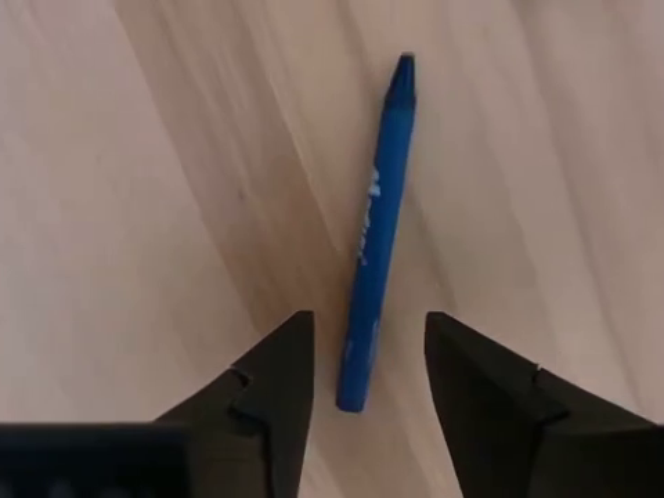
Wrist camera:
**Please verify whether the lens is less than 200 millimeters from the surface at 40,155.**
Yes

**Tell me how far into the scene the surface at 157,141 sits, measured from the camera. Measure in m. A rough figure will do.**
~0.11 meters

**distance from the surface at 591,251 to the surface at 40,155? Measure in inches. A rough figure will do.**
~6 inches

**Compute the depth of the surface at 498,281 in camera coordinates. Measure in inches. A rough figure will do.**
~5 inches

